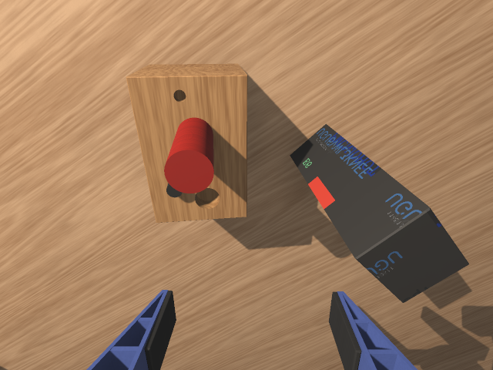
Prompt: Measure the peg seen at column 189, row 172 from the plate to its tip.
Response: 5.4 centimeters.

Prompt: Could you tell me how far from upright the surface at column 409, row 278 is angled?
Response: 90°.

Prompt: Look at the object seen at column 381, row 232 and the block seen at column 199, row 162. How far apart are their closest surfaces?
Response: 5.0 centimeters.

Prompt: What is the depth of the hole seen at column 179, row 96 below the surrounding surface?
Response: 0.5 centimeters.

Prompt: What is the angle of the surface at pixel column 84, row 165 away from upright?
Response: 90°.

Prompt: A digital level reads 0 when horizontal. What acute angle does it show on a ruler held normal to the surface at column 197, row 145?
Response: 0°.

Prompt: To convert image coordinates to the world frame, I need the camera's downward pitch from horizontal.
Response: 60°.

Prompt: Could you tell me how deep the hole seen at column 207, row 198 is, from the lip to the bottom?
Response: 1.1 centimeters.

